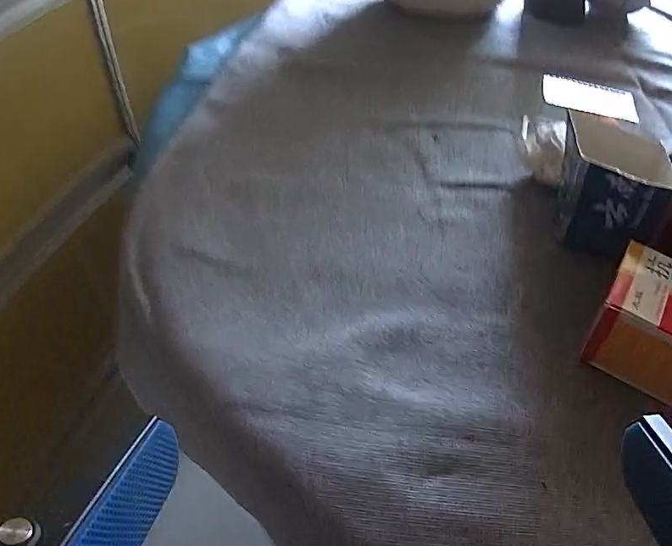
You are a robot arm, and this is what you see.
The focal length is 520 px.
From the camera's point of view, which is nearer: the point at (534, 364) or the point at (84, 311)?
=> the point at (534, 364)
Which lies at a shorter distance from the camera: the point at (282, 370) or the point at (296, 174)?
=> the point at (282, 370)
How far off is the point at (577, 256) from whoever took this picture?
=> approximately 10.7 inches
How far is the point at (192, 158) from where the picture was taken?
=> approximately 13.7 inches
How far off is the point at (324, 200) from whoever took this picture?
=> approximately 12.4 inches
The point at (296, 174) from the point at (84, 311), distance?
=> approximately 14.9 inches
